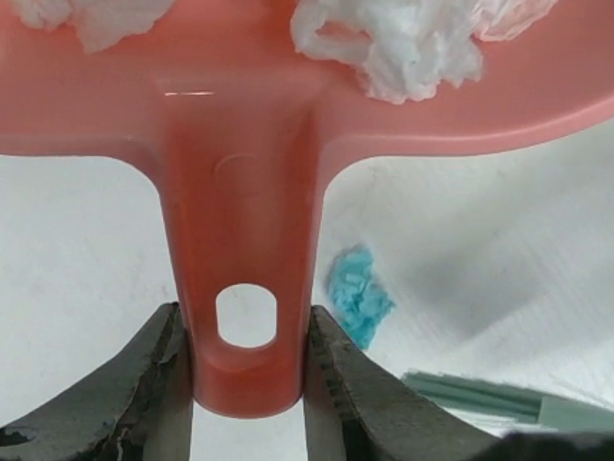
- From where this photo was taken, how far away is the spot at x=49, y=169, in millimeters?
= 371
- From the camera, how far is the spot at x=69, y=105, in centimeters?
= 9.4
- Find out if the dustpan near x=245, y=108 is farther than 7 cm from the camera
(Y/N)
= Y.
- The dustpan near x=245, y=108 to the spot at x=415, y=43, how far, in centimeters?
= 2.8
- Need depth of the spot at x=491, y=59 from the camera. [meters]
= 0.099
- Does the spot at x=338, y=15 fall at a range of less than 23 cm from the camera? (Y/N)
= Y.
